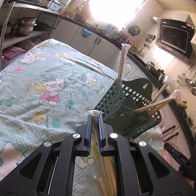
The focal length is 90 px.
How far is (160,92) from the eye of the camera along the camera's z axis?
0.254 m

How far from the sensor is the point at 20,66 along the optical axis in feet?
0.659

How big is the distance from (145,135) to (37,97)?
0.396 metres

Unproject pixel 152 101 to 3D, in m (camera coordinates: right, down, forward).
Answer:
(0.178, 0.012, 0.267)

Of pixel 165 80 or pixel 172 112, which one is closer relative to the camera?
pixel 172 112

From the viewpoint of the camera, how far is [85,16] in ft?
4.618

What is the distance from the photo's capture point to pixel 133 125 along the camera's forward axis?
22.6 centimetres

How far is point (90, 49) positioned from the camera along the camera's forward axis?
152.7 centimetres

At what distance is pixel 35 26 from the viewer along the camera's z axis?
78.5 centimetres

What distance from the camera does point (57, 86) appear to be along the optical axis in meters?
0.247

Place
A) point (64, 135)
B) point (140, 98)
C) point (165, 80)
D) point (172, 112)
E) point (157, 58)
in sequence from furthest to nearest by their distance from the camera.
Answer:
point (157, 58)
point (165, 80)
point (172, 112)
point (140, 98)
point (64, 135)

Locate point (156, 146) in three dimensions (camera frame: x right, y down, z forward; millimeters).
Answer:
(286, 230, 337)

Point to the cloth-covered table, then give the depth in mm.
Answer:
[30, 93], 179 mm

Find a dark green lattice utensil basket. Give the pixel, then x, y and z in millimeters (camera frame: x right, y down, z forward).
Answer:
[125,108], at (51, 20, 170)

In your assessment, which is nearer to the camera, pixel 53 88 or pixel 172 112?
pixel 53 88

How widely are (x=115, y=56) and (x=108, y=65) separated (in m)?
0.231

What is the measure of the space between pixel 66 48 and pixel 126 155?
556mm

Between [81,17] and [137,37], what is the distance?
1.397m

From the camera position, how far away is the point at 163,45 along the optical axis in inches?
45.16
